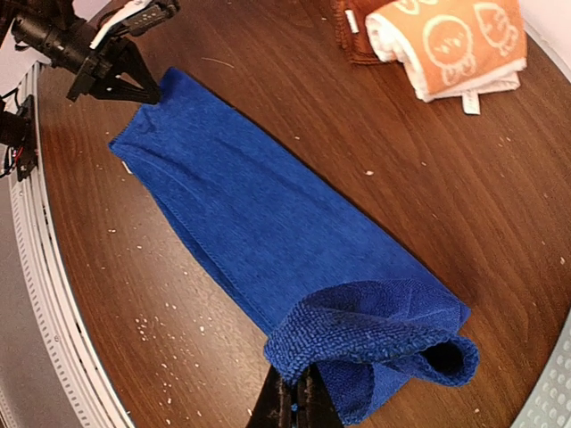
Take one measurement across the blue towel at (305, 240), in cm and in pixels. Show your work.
Real size ≈ 14.3 cm
Opposite edges: (244, 310), (342, 198)
Size in pixels = √((342 - 244)² + (310 - 198)²) = 149 px
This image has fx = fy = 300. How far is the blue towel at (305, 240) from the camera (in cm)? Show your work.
Depth = focal length × real size / size in pixels = 300 × 14.3 / 149 = 28.8 cm
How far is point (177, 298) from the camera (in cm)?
30.4
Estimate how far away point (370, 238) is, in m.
0.265
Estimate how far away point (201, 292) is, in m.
0.298
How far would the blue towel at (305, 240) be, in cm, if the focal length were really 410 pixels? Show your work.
Depth = focal length × real size / size in pixels = 410 × 14.3 / 149 = 39.3 cm
